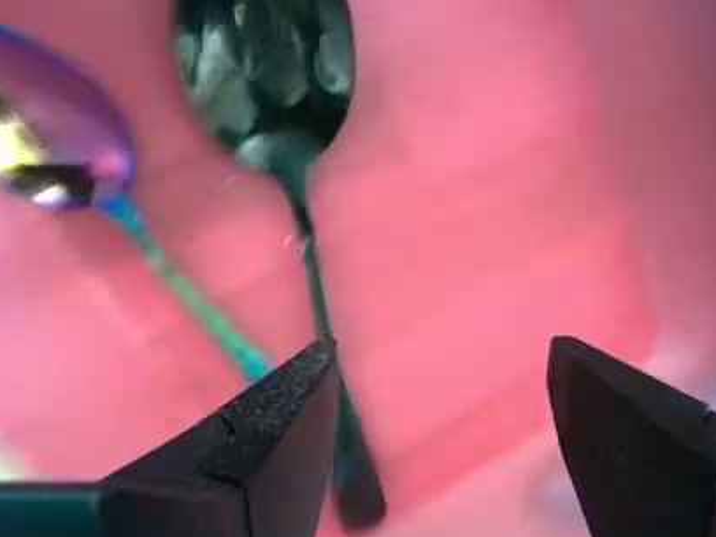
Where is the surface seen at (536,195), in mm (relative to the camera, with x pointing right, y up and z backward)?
(60, 24, -187)

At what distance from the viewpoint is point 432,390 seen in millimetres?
207

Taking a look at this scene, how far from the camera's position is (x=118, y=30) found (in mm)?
142

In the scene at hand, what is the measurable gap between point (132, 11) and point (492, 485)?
0.21 metres

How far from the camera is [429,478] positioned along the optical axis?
0.728 ft

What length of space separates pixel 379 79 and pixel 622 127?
8.6 cm

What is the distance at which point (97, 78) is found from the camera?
0.476 feet

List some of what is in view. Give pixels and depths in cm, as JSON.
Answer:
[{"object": "dark spoon", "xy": [276, 100], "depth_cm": 14.0}, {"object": "iridescent spoon", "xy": [13, 107], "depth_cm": 12.3}]

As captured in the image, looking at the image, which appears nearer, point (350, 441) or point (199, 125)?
point (199, 125)

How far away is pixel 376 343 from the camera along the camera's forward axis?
7.61 inches

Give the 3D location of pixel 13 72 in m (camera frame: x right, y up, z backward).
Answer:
(-0.072, 0.041, -0.123)

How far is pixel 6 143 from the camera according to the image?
12.5 centimetres

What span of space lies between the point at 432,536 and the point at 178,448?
0.20 m

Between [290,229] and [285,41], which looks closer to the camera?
[285,41]

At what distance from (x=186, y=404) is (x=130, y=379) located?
0.02 m

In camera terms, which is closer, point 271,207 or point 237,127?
point 237,127

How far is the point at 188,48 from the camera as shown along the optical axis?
0.14 metres

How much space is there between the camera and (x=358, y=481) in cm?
20.8
